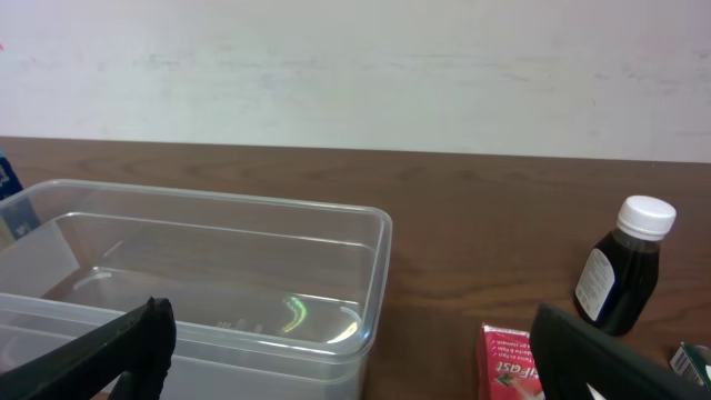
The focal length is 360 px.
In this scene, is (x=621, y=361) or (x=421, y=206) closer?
(x=621, y=361)

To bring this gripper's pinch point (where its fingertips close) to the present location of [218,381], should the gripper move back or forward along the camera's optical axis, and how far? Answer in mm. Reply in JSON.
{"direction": "forward", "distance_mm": 123}

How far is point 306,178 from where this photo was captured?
20.67 inches

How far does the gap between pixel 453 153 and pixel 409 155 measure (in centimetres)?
7.4

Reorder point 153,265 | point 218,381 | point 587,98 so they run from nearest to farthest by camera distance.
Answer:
point 218,381
point 153,265
point 587,98

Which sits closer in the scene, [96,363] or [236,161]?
[96,363]

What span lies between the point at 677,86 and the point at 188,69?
2.371 feet

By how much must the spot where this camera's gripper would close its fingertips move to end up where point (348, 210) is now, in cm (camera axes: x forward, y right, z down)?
(17.8, -0.3, -2.6)

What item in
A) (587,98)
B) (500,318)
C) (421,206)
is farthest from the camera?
(587,98)

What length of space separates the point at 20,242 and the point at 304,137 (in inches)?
15.39

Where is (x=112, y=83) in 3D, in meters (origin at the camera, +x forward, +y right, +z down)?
(0.602, -0.404, -0.194)

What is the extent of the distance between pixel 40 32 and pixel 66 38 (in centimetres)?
4.3

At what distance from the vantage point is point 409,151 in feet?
1.967

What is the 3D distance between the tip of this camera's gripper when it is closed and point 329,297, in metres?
0.241

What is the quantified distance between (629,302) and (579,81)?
0.366m

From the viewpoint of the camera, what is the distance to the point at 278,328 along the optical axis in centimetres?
30.0

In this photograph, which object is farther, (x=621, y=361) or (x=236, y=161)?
(x=236, y=161)

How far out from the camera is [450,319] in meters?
0.308

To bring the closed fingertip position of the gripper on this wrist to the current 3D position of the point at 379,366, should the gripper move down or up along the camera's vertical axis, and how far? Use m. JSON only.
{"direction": "down", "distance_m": 0.092}

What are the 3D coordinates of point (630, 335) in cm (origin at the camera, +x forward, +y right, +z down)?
(29.1, 22.7, 11.1)

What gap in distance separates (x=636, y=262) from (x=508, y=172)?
0.963ft

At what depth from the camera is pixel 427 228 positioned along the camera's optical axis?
0.421 metres

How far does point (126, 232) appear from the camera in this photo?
33.1cm

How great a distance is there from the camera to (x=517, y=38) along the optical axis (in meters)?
0.492

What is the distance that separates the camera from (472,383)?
10.17 inches

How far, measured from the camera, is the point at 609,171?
0.538 meters

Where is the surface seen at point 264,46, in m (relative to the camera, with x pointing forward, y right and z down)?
(0.537, -0.130, -0.228)
